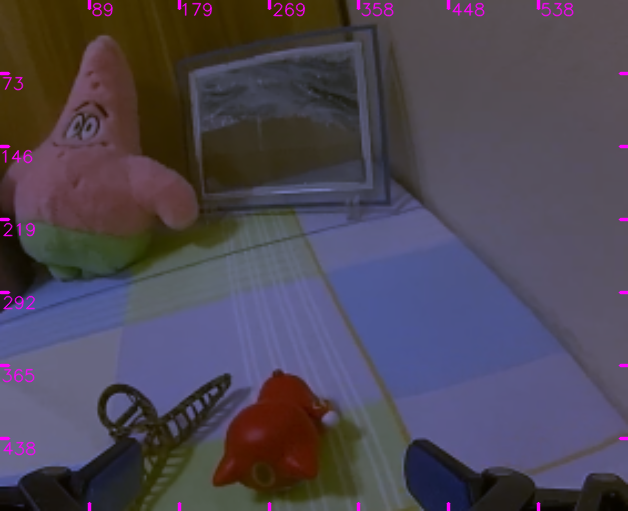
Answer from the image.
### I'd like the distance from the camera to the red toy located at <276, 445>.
Roughly 0.203 m

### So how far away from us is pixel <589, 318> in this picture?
Roughly 0.246 m

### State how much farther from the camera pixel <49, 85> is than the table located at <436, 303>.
Roughly 0.132 m

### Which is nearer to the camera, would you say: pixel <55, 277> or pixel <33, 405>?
Pixel <33, 405>

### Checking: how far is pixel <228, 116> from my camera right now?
Roughly 0.479 m

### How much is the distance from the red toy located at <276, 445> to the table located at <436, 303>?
Roughly 0.170 m

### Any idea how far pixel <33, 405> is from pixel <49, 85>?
Roughly 0.356 m

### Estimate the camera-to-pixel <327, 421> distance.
Roughly 0.247 m

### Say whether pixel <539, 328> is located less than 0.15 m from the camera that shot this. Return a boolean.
False

